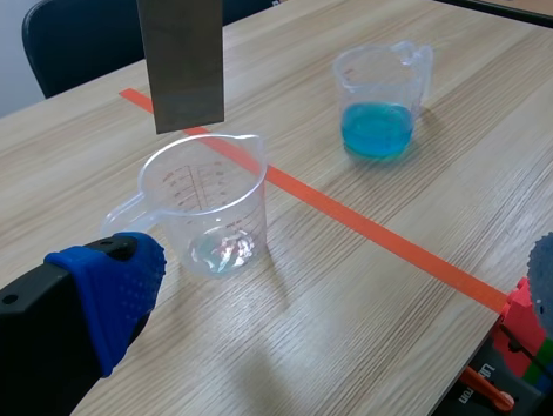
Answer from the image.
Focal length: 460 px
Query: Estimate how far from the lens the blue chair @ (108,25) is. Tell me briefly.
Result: Roughly 75.2 centimeters from the viewpoint.
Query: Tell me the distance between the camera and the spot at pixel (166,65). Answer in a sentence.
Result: It's 25.8 centimeters away.
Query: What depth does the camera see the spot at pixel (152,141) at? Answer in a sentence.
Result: The depth is 54.3 centimeters.
